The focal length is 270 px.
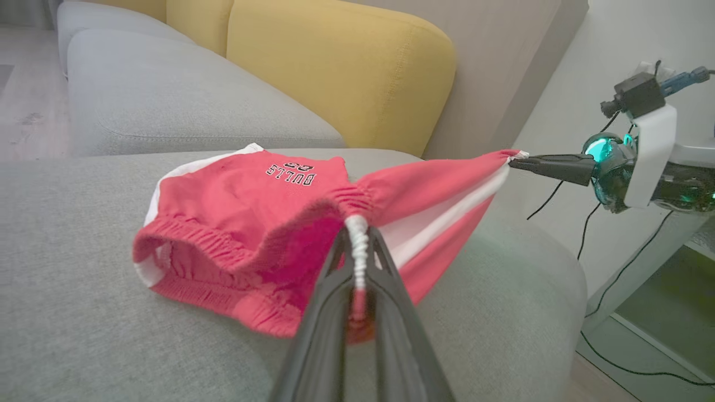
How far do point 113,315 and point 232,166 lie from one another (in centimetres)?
20.0

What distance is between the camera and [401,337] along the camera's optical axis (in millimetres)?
62

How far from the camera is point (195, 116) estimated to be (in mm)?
532

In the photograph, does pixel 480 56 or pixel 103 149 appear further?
pixel 480 56

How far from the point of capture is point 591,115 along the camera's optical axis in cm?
87.1

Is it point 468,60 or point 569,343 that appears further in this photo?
point 468,60

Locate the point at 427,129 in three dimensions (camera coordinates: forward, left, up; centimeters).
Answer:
(91.2, -23.0, 23.6)

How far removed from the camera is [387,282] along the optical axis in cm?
7.6

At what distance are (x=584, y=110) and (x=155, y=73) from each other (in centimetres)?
124.6

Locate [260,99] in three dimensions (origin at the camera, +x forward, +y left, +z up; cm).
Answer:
(71.8, 25.2, 26.4)

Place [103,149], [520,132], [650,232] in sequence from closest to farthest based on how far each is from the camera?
[103,149], [650,232], [520,132]

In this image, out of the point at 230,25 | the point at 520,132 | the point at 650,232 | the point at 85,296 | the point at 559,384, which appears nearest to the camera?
the point at 85,296

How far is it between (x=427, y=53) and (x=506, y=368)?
29.26 inches

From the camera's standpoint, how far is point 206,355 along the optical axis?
14.9cm

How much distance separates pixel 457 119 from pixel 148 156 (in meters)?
0.861

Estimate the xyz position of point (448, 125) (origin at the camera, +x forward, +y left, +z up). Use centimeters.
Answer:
(94.1, -30.9, 25.5)

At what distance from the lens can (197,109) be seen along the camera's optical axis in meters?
0.550

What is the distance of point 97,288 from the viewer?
15.9 centimetres

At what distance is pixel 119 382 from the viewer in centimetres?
12.5

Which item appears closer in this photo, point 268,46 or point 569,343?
point 569,343

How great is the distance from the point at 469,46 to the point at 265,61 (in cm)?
77.0

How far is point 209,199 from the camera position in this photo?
9.02 inches

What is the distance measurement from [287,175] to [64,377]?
0.814 feet
